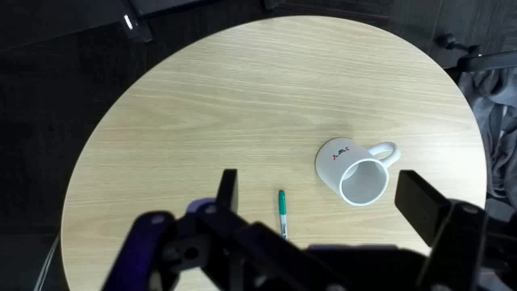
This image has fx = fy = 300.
Suppose the right side of the image were blacked out. Would the mug be hidden?
yes
If you cut the photo in half but wanted to keep the mug, which half would you throw away, right or left?
left
